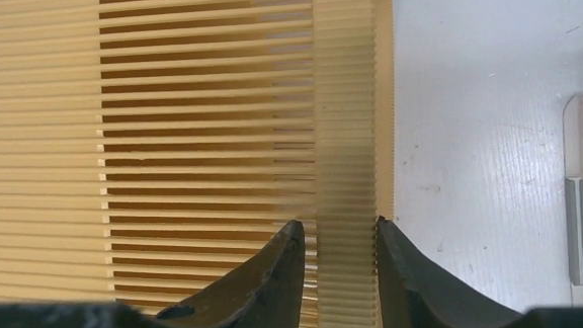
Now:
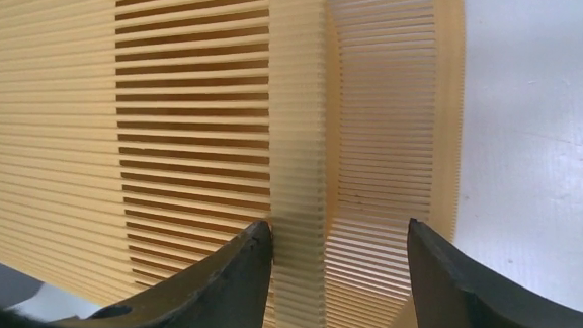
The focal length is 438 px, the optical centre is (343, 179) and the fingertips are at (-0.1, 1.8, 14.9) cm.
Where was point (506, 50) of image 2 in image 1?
[466, 46]
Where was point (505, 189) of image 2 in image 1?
[475, 178]
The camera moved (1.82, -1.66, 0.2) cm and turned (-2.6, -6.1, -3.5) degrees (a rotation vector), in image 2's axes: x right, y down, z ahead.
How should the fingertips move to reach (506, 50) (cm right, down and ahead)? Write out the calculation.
In image 1: (466, 46)
Lens distortion: small
Corrected for the turn = (466, 46) rotated by (2.6, 6.1, 3.5) degrees = (529, 28)
Disparity in x = 529 - 506 = 23 px
Pixels from centre = 529 - 343 = 186 px
Depth = (focal length * move right - pixels from centre * move ahead) / disparity = (438 * 1.82 - 186 * 0.2) / 23 = (797.16 - 37.2) / 23 = 759.96 / 23 = 33.0 cm
Right of the camera = (x - centre x) * depth / focal length = (506 - 343) * 33.0 / 438 = 12.3 cm
Down from the camera = (y - centre y) * depth / focal length = (50 - 179) * 33.0 / 438 = -9.7 cm
Offset = (right, down, depth) - fingertips = (12.3, -9.7, 33.0) - (-0.1, 1.8, 14.9) = (12.4, -11.5, 18.1) cm
Between the fingers? no
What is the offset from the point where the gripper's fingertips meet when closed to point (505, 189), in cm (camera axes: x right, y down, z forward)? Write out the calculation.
In image 1: (475, 178)
Lens distortion: small
Corrected for the turn = (475, 178) rotated by (2.6, 6.1, 3.5) degrees = (528, 168)
Disparity in x = 528 - 505 = 23 px
Pixels from centre = 528 - 343 = 185 px
Depth = (focal length * move right - pixels from centre * move ahead) / disparity = (438 * 1.82 - 185 * 0.2) / 23 = (797.16 - 37) / 23 = 760.16 / 23 = 33.1 cm
Right of the camera = (x - centre x) * depth / focal length = (505 - 343) * 33.1 / 438 = 12.2 cm
Down from the camera = (y - centre y) * depth / focal length = (189 - 179) * 33.1 / 438 = 0.8 cm
Offset = (right, down, depth) - fingertips = (12.2, 0.8, 33.1) - (-0.1, 1.8, 14.9) = (12.3, -1.0, 18.2) cm
Between the fingers? no
